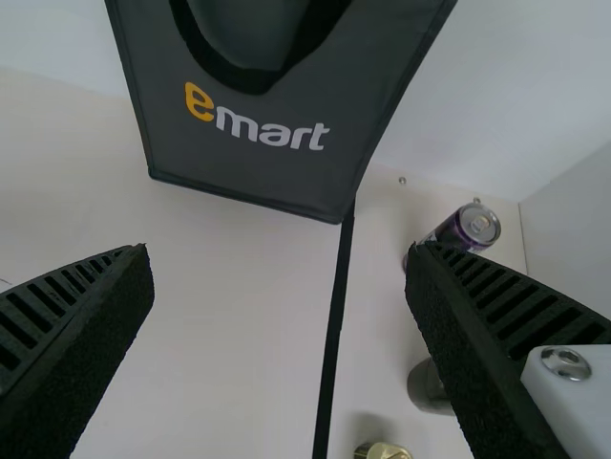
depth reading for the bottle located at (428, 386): 43.5 cm
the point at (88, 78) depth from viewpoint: 57.1 cm
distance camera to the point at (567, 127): 51.5 cm
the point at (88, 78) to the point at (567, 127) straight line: 70.6 cm
